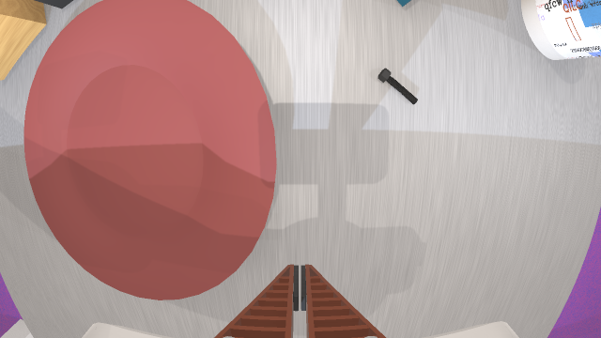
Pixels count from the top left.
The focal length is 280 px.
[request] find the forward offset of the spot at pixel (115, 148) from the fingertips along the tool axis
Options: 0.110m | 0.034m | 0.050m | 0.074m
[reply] 0.034m
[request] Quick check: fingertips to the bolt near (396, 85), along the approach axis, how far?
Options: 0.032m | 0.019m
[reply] 0.032m
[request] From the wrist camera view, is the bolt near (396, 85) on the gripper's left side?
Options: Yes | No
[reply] No
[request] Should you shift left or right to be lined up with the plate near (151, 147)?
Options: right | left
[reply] left
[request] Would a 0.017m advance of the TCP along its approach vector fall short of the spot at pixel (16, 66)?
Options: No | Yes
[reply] Yes
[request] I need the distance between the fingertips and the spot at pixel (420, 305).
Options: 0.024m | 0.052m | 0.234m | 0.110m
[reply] 0.110m
